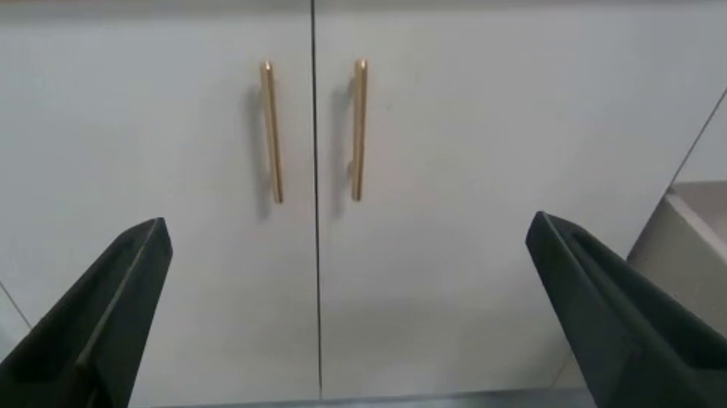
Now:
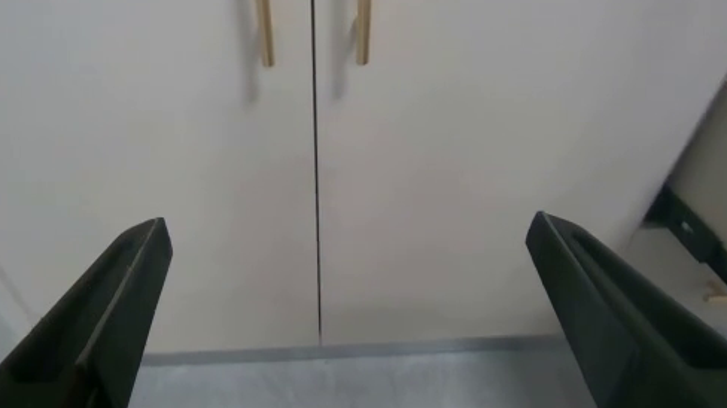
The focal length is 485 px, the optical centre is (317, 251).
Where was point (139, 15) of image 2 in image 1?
[172, 164]
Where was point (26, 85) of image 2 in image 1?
[75, 212]
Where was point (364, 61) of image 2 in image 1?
[358, 197]
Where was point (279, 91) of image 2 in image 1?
[287, 213]
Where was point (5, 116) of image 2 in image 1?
[55, 233]
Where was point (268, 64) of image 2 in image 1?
[279, 201]
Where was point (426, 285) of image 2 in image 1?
[415, 351]
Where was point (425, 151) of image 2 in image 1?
[411, 253]
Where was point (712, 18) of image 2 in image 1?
[652, 157]
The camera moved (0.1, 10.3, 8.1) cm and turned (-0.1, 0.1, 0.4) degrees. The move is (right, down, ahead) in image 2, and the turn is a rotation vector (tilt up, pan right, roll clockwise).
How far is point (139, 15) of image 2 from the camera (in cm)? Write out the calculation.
In image 1: (172, 164)
Lens distortion: small
Without the rotation = (172, 164) rotated by (0.1, -0.1, -0.4) degrees = (170, 164)
Shift in y = 164 − 15 = 149 px
Pixels from centre = 164 − 251 = -87 px
Depth = (focal length × move down − pixels from centre × move ahead) / shift = (485 × 10.3 − (-87) × 8.1) / 149 = (4995.5 − (-704.7)) / 149 = 5700.2 / 149 = 38.3 cm
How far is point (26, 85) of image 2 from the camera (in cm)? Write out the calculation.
In image 1: (75, 212)
Lens distortion: small
Without the rotation = (75, 212) rotated by (0.1, -0.1, -0.4) degrees = (74, 213)
Shift in y = 213 − 85 = 128 px
Pixels from centre = 213 − 251 = -38 px
Depth = (focal length × move down − pixels from centre × move ahead) / shift = (485 × 10.3 − (-38) × 8.1) / 128 = (4995.5 − (-307.8)) / 128 = 5303.3 / 128 = 41.4 cm
